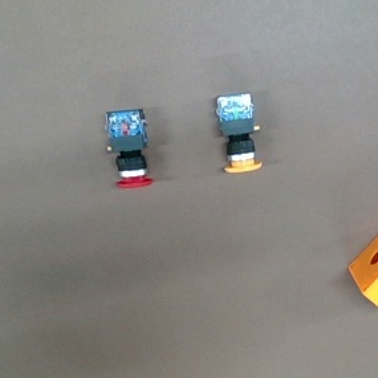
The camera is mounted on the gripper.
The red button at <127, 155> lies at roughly 0.54 m from the camera.
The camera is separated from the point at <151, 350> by 0.61 m.
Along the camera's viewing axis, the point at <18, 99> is 0.55 m out.
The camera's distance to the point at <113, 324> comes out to 0.60 m.
